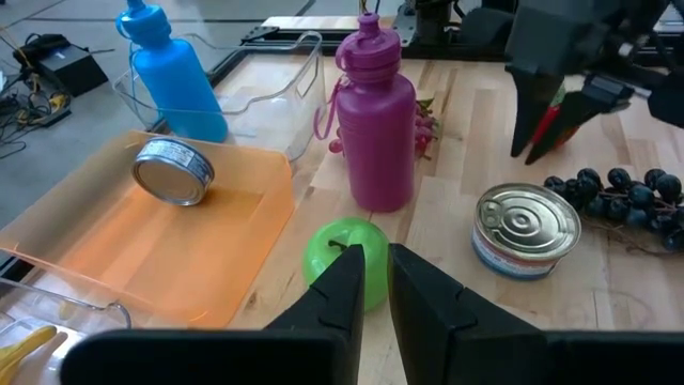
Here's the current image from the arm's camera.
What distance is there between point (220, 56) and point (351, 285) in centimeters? 72.5cm.
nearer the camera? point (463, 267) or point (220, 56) Point (463, 267).
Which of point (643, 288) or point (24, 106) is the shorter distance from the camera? Point (643, 288).
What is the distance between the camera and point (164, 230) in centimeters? 40.9cm.
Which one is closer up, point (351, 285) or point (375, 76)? Point (351, 285).
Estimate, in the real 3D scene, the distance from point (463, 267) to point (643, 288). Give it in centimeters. 14.8cm.
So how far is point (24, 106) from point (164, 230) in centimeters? 302.2cm.
